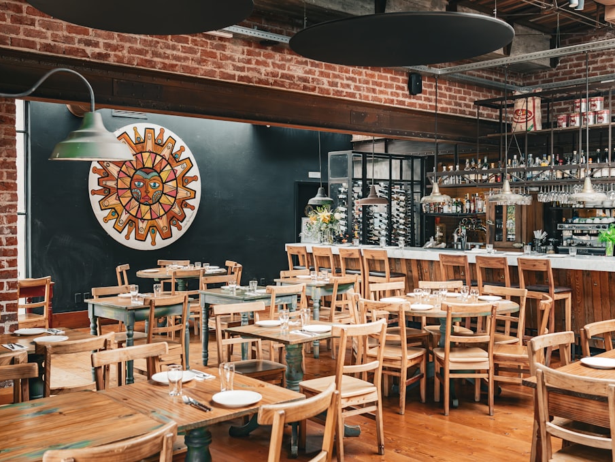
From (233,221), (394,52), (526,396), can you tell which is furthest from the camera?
(233,221)

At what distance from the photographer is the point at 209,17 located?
2038mm

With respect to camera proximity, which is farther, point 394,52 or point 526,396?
point 526,396

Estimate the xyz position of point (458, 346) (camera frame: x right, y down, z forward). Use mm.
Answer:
(1373, 1046, 5834)

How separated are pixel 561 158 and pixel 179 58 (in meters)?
6.35

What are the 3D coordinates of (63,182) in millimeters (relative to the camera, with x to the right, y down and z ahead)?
(-3685, -735, 9660)

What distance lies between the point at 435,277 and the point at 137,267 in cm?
483

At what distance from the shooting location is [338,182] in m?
12.0

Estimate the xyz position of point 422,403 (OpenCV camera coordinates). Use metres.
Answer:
(0.98, 1.46, 5.46)

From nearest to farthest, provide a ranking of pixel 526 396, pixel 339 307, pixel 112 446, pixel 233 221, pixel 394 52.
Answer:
pixel 112 446, pixel 394 52, pixel 526 396, pixel 339 307, pixel 233 221

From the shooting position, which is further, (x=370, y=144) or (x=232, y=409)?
(x=370, y=144)

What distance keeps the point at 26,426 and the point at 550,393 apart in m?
2.34

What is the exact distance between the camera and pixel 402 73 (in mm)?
8027

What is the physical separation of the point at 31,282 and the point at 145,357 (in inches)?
173

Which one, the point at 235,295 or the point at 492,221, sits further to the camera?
the point at 492,221

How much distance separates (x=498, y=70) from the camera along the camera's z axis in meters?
9.25

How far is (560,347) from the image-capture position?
3849 mm

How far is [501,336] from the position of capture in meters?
5.85

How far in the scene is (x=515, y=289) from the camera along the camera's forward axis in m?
5.66

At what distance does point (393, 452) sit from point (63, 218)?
7.04 metres

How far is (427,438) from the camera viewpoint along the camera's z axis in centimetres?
456

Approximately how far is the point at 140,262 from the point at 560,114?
695 centimetres

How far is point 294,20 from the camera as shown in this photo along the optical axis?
6.76 meters
